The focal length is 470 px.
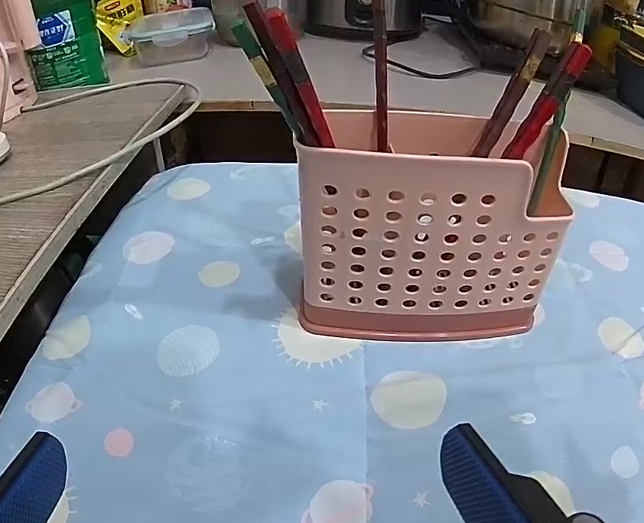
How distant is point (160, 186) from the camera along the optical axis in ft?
1.64

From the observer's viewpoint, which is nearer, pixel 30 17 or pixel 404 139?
pixel 404 139

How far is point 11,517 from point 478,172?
0.26 metres

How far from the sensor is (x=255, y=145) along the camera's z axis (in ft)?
2.27

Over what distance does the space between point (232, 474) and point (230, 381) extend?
0.225 ft

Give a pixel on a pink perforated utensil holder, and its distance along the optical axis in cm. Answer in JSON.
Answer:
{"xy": [432, 250], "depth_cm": 29.0}

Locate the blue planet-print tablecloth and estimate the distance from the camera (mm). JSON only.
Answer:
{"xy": [248, 449], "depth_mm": 269}

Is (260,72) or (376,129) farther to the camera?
(376,129)

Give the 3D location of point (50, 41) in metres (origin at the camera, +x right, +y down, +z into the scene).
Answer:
(-0.383, -0.336, 0.556)

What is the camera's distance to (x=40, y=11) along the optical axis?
521 mm

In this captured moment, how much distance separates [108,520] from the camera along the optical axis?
22.4cm

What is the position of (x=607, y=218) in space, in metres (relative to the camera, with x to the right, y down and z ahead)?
(0.333, -0.054, 0.471)

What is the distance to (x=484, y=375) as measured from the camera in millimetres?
313

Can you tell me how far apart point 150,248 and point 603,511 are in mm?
422

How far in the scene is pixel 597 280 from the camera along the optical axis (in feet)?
1.28

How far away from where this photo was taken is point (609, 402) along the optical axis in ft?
0.96

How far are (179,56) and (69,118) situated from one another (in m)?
0.28

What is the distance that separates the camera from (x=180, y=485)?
0.25 meters
